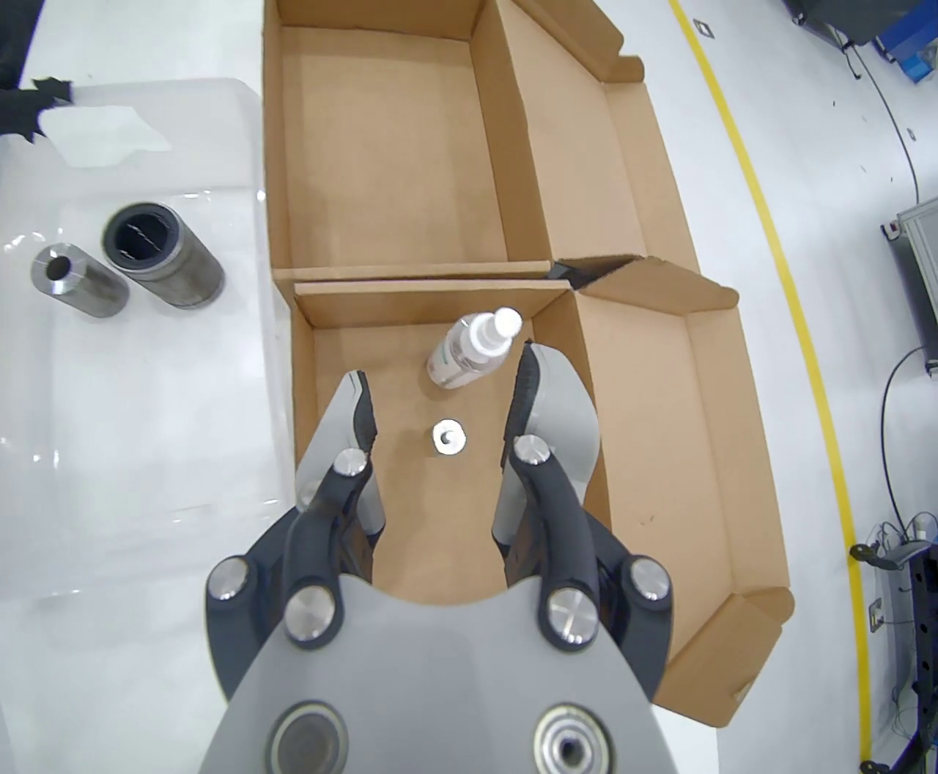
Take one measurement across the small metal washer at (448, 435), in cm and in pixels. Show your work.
Physical size ≈ 3.0 cm
Edge pixels: (448, 419), (448, 455)
Apparent size = 455 − 419 = 36 px
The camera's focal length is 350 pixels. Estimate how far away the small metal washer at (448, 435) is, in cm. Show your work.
Depth = focal length × physical size ÷ apparent size = 350 × 3.0 ÷ 36 = 29.2 cm
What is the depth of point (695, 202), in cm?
131.3
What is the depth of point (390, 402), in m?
0.300
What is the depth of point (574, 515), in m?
0.074
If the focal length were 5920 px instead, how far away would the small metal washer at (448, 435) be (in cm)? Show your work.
Depth = focal length × physical size ÷ apparent size = 5920 × 3.0 ÷ 36 = 493.3 cm
